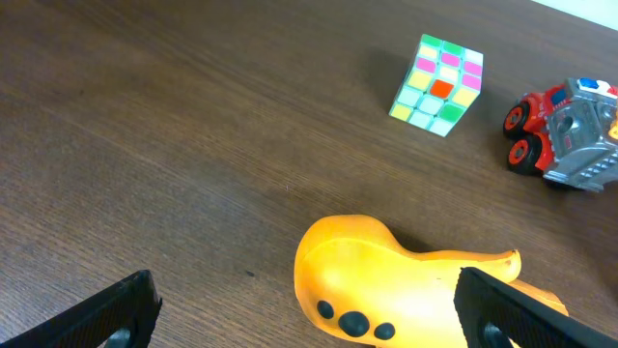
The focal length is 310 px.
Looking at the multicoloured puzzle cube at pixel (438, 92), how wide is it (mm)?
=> 57 mm
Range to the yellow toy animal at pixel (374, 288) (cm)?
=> 14.8 cm
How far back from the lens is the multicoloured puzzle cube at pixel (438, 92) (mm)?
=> 255 mm
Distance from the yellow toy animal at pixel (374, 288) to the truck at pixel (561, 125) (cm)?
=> 20.6 cm
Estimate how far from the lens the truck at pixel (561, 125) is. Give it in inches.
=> 9.3 in
